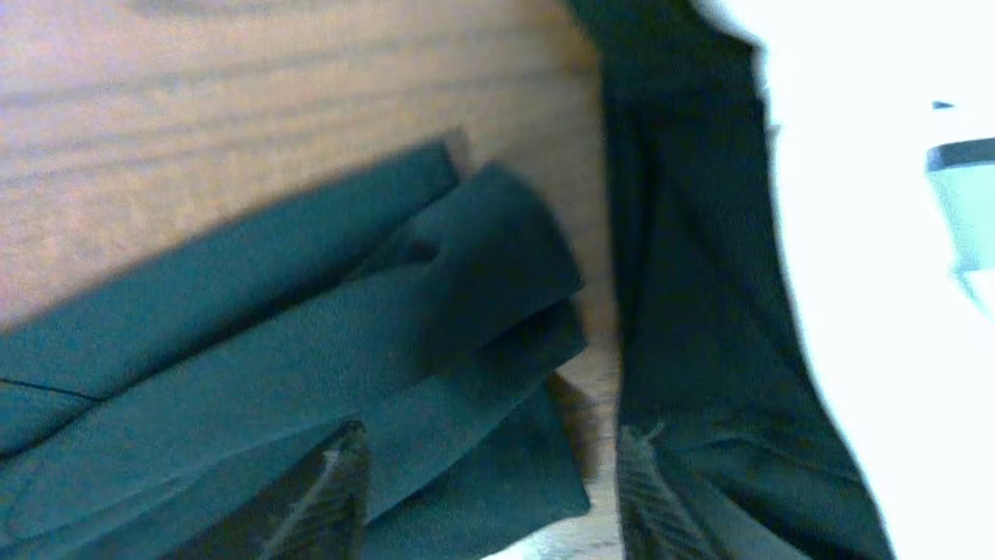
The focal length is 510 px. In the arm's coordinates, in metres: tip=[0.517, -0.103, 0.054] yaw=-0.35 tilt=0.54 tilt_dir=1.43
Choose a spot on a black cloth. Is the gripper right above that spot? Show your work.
Black cloth: at (364, 308)
Where the gripper would land: (515, 414)
Gap right in the picture ~ -0.045 m
Gap up in the picture ~ 0.030 m
Picture right, in the arm's axes = (cos(yaw), sin(yaw)) = (cos(-0.35), sin(-0.35)) = (0.939, -0.343)
Picture up, in the arm's axes = (-sin(yaw), cos(yaw)) = (0.343, 0.939)
Move = gap right * picture right + gap up * picture up = -0.045 * (0.939, -0.343) + 0.030 * (0.343, 0.939) = (-0.032, 0.044) m
Target = tip + move = (0.517, -0.103) + (-0.032, 0.044) = (0.485, -0.059) m
Distance to move = sqrt((-0.032)**2 + 0.044**2) = 0.054 m
Lined up (within 0.02 m)? 0.054 >= 0.02, so no
